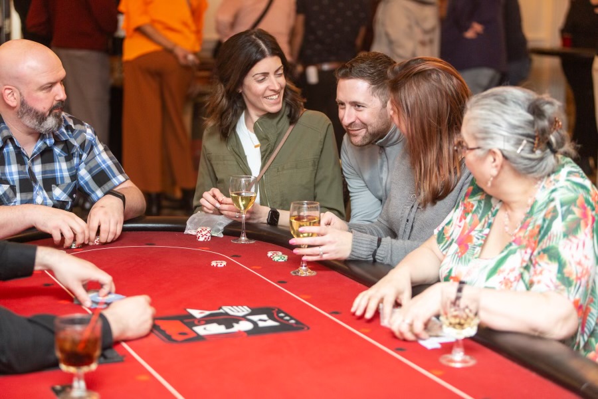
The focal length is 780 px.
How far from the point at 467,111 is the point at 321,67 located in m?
3.84

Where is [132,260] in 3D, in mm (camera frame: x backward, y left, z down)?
(-2502, 536, 196)

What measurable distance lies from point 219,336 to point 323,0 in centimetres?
422

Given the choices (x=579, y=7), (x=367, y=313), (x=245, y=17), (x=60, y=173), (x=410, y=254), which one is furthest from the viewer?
(x=579, y=7)

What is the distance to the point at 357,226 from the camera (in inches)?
116

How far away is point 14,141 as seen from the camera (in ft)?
9.72

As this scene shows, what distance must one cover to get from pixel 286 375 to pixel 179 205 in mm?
4923

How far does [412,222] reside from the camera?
272 cm

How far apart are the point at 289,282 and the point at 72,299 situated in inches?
23.9

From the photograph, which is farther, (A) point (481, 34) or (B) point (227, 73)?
(A) point (481, 34)

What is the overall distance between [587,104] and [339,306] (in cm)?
554

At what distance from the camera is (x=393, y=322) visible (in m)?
1.81

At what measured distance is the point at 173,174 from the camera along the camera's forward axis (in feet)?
21.0

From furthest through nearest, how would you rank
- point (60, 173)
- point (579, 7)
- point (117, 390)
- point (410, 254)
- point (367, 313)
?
point (579, 7) > point (60, 173) > point (410, 254) > point (367, 313) > point (117, 390)

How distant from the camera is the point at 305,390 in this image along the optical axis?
5.01 feet

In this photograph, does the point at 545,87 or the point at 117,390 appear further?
the point at 545,87

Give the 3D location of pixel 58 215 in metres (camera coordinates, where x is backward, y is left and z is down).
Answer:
(-2.62, 0.81, 0.06)

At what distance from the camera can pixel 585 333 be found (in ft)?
6.59

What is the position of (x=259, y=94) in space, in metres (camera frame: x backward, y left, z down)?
(-3.42, 0.17, -0.46)

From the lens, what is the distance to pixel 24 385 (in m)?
1.53

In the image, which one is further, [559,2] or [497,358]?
[559,2]

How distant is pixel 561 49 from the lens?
677 cm

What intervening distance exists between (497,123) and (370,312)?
1.87 feet
